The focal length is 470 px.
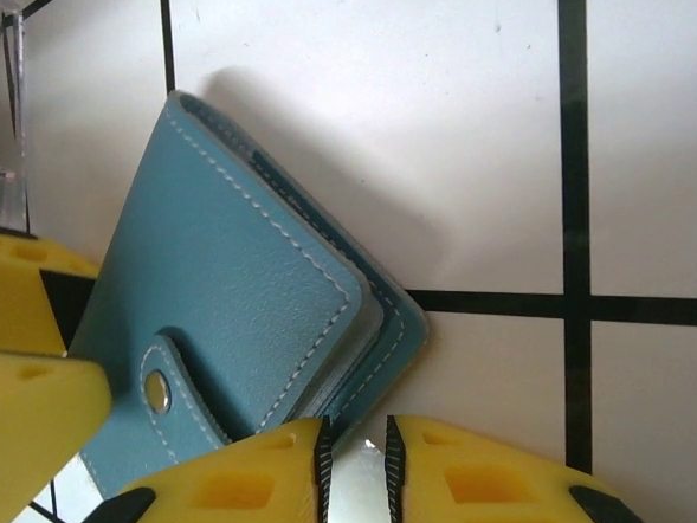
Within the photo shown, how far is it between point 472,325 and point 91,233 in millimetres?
133

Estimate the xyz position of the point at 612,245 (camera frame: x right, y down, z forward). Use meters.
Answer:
(0.039, -0.002, 0.069)

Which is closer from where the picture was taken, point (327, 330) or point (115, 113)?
point (327, 330)

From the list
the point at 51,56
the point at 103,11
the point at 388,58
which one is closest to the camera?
the point at 388,58

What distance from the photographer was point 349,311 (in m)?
0.08

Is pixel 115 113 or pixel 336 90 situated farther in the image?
pixel 115 113

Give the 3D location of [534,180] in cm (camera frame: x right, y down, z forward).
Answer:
(3.0, -1.3, 7.5)

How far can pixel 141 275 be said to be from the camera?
0.361ft

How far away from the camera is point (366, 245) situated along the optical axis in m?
0.09

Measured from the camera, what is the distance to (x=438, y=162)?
84mm

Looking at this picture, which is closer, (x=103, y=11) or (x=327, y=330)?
(x=327, y=330)

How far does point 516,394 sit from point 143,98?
124 millimetres

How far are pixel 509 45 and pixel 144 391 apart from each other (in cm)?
10.3

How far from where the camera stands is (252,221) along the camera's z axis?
8.8 cm

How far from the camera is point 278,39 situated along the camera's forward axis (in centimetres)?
10.3

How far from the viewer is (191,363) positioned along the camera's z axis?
0.328ft

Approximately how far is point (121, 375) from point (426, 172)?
0.09 metres

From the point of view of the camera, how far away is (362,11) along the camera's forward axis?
91 mm

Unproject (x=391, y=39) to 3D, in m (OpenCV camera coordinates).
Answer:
(0.008, -0.042, 0.088)

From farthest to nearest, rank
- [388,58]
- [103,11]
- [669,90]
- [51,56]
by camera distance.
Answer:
[51,56] > [103,11] > [388,58] > [669,90]

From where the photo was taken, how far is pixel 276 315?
0.09 metres

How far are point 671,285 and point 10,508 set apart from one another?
127 millimetres

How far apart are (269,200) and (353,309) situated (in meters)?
0.03
